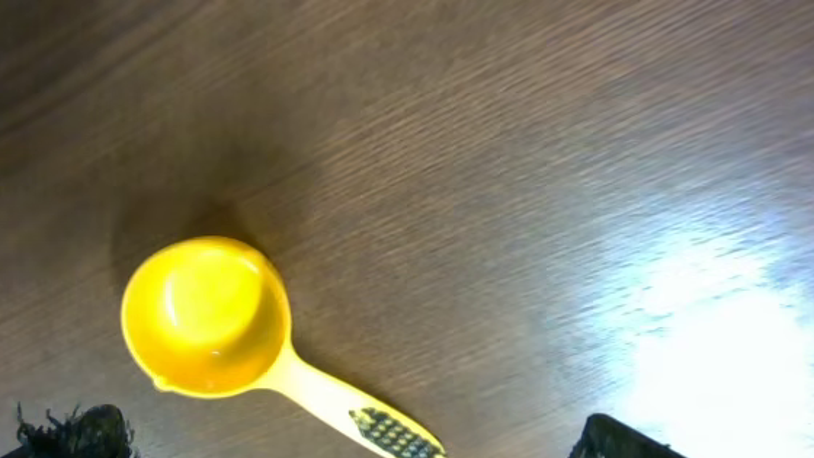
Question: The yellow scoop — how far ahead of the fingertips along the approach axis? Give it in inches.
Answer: About 4.1 inches

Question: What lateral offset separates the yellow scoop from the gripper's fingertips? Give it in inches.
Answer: Left 2.6 inches

